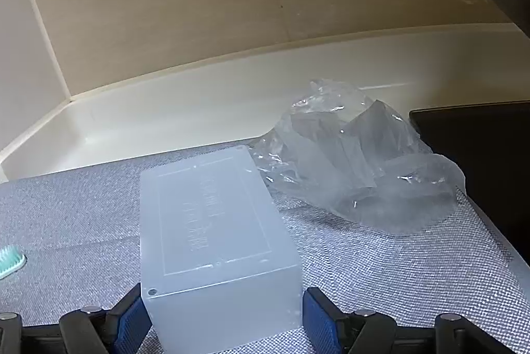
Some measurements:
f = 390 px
If the image were rotated by two quarter turns, would the plastic package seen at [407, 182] sit on the right or left?

left

Taking x to grow rightward, would the offset dx = x_object - x_centre for the plastic package be positive or negative?

positive

